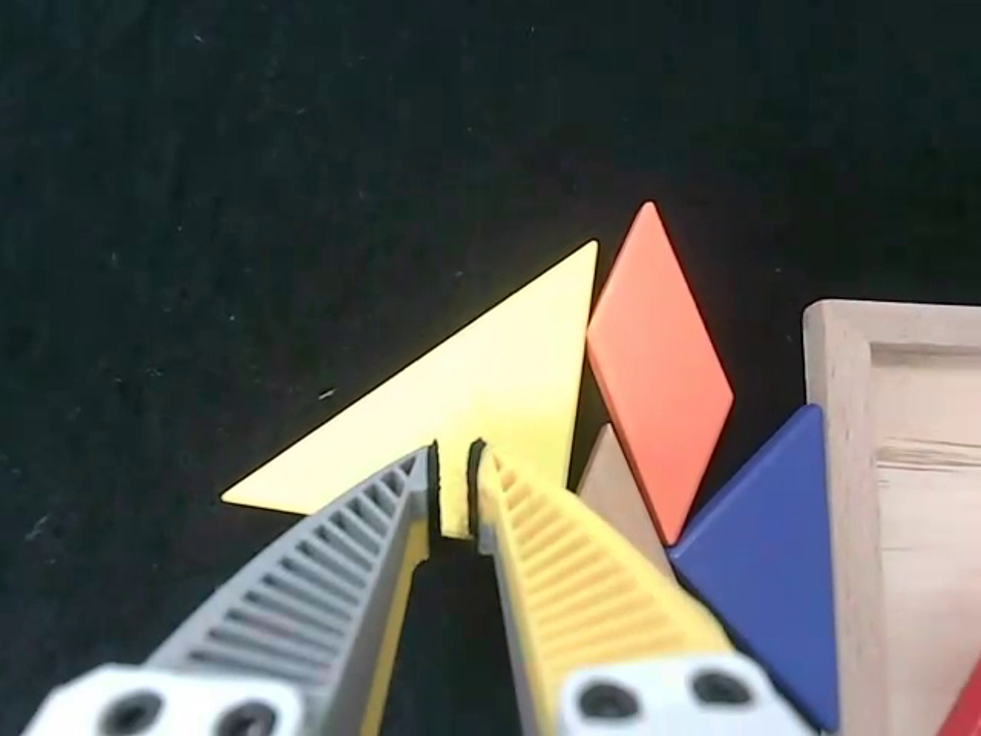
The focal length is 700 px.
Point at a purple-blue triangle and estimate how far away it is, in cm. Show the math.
Pixel: (754, 552)
Opposite edges: (681, 576), (829, 567)
Span in pixels = sqrt((829 - 681)**2 + (576 - 567)**2) = 148 px
Physical span ~ 3.1 cm
Distance = focal length * physical span / span in pixels = 700 * 3.1 / 148 = 14.7 cm
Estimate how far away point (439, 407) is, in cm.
14.4
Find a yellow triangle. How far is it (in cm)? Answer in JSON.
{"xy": [498, 384], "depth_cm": 14.6}
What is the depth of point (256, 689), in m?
0.07
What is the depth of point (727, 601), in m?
0.14
